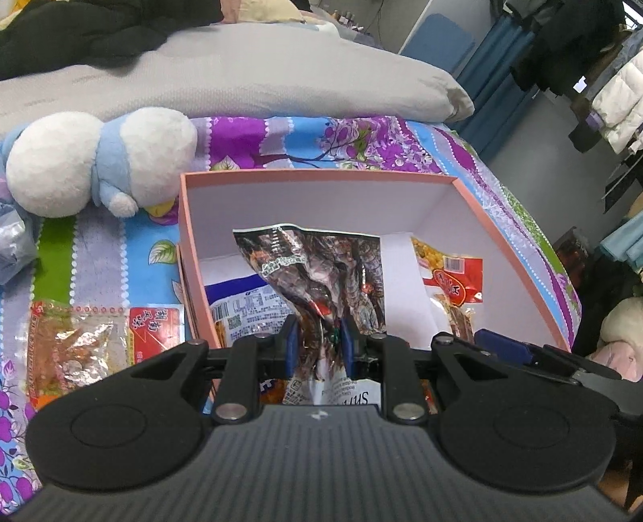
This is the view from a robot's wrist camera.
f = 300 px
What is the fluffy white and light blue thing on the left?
It looks like a stuffed toy.
Depth comparison between the surface at 441,76 and the surface at 505,333: which is farther? Reply in plain English.
It would be the surface at 441,76.
Of the two, the crumpled dark brown snack packet seen at 322,273 and the point seen at 241,72, which one is farther back? Reply in plain English.
I'd go with the point seen at 241,72.
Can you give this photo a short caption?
A black gripper reaches for snack packets in an open box on a colourful bed.
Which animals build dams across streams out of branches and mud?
Beavers build dams out of branches and mud.
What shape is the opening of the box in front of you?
It's roughly rectangular.
Give the depth of the open pink box seen at 322,174 relative to the camera. I need it in m. Reply in plain English.
Depth: 0.257 meters.
